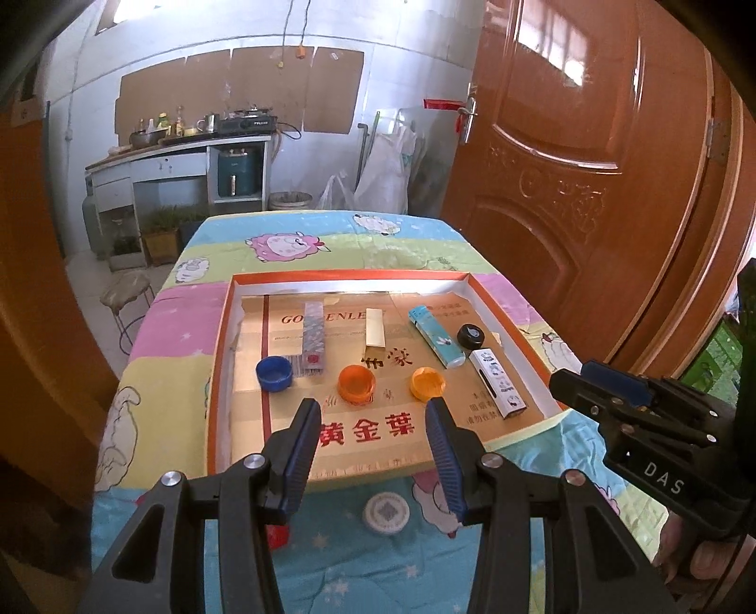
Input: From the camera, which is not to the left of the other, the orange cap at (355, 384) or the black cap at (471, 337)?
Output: The black cap.
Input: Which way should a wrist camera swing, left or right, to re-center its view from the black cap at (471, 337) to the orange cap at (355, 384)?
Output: Left.
